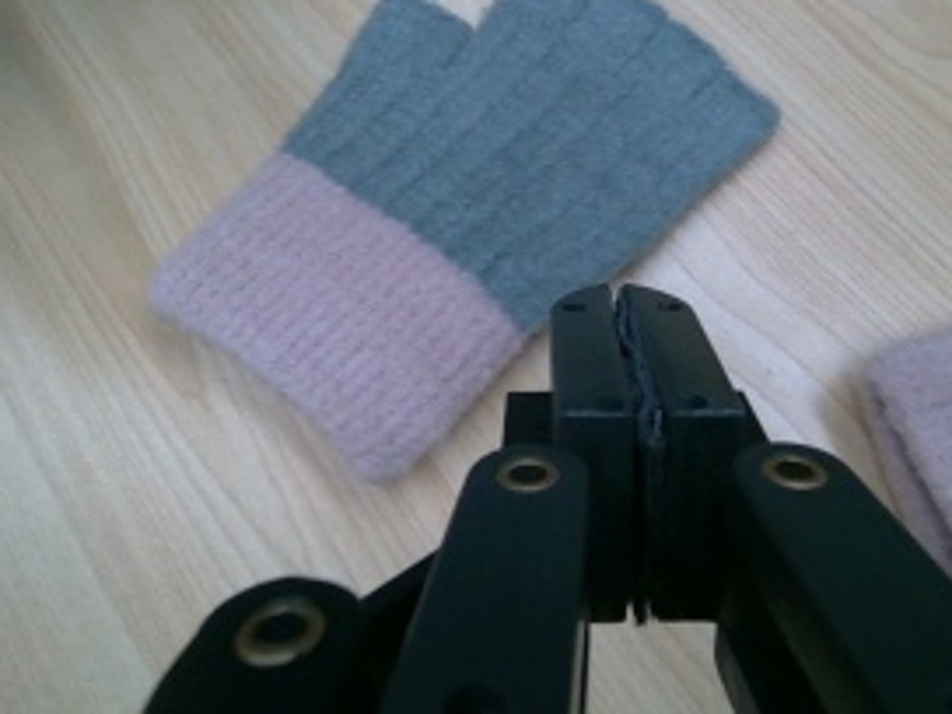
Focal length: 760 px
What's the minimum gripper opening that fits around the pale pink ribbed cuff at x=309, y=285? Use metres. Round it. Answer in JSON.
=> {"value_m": 0.05}
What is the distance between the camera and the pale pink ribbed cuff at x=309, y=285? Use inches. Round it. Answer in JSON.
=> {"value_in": 7}
